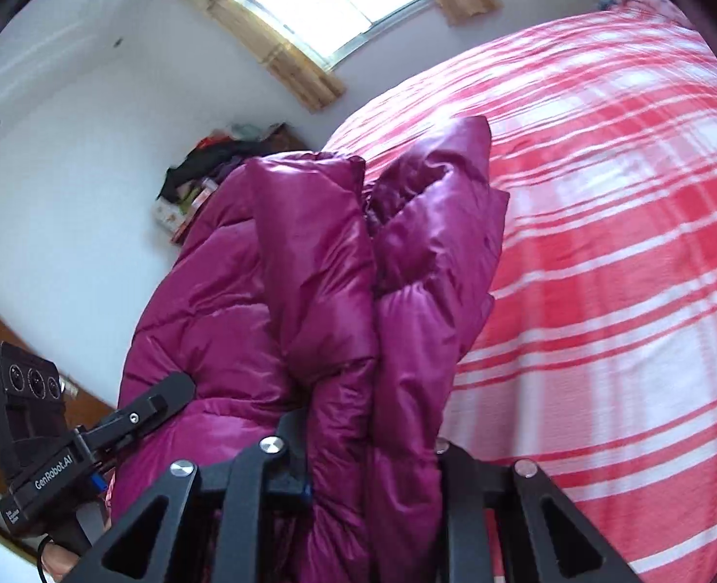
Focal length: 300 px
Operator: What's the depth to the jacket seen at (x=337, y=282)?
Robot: Looks like 0.104 metres.
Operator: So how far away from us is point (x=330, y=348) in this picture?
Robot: It's roughly 0.095 metres from the lens.
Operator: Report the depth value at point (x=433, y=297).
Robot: The camera is 0.093 metres from point (x=433, y=297).
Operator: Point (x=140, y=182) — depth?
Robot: 1.626 metres, roughly.
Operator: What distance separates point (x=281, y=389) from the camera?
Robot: About 0.114 metres.
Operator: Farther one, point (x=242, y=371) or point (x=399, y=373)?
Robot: Point (x=242, y=371) is the farther one.
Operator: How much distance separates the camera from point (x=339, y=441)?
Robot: About 0.085 metres from the camera.
